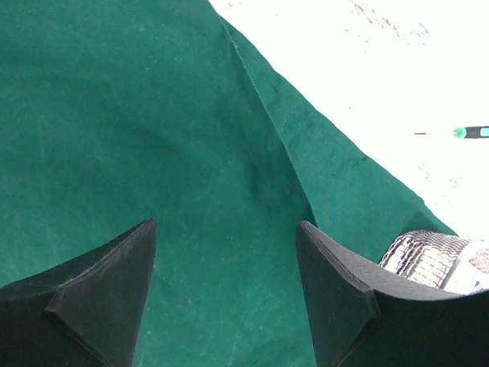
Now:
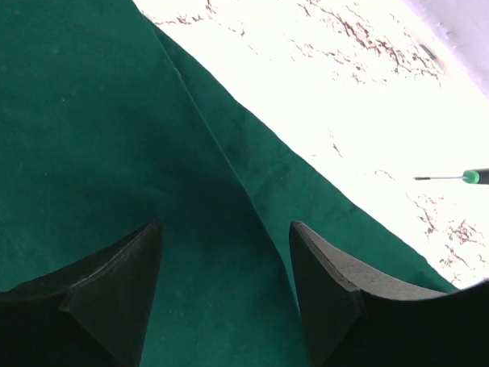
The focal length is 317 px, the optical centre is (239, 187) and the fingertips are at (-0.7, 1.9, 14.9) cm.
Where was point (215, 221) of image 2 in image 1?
[258, 166]
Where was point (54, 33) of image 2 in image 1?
[141, 15]
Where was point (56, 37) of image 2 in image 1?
[142, 18]
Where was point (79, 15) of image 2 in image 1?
[160, 0]
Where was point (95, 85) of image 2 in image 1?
[171, 56]
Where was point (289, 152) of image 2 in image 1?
[313, 110]
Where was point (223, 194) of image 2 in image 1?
[264, 144]
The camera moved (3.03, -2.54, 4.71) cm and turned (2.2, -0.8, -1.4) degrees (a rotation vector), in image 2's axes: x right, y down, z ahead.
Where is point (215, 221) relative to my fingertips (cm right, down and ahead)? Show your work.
Same point in image 1: (258, 166)
Lens distortion: small
Corrected for the turn = (258, 166) rotated by (-2.2, 0.8, 1.4) degrees = (263, 179)
Shift in x = 263 - 215 = 48 px
Pixels from centre = 263 - 239 = 24 px
Depth = (focal length * move right - pixels from centre * move ahead) / shift = (317 * 3.03 - 24 * 4.71) / 48 = (960.51 - 113.04) / 48 = 847.47 / 48 = 17.7 cm
Right of the camera = (x - centre x) * depth / focal length = (215 - 239) * 17.7 / 317 = -1.3 cm
Down from the camera = (y - centre y) * depth / focal length = (221 - 187) * 17.7 / 317 = 1.9 cm
From the fingertips = (right, down, depth) - fingertips = (-1.3, 1.9, 17.7) - (-0.7, 1.9, 14.9) = (-0.6, 0.0, 2.8) cm
Between the fingers? no
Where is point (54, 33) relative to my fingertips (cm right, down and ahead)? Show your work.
Same point in image 1: (141, 15)
Lens distortion: small
Corrected for the turn = (141, 15) rotated by (-2.2, 0.8, 1.4) degrees = (152, 29)
Shift in x = 152 - 54 = 98 px
Pixels from centre = 152 - 239 = -87 px
Depth = (focal length * move right - pixels from centre * move ahead) / shift = (317 * 3.03 - (-87) * 4.71) / 98 = (960.51 - (-409.77)) / 98 = 1370.28 / 98 = 14.0 cm
Right of the camera: about -8.3 cm
Down from the camera: about -6.9 cm
From the fingertips = (right, down, depth) - fingertips = (-8.3, -6.9, 14.0) - (-0.7, 1.9, 14.9) = (-7.6, -8.8, -0.9) cm
Between the fingers? no
